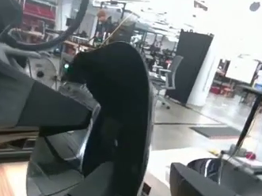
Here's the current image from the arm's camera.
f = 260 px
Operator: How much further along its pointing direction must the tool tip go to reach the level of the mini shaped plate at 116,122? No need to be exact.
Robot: About 3 cm.
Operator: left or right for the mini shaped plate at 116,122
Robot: That's left.
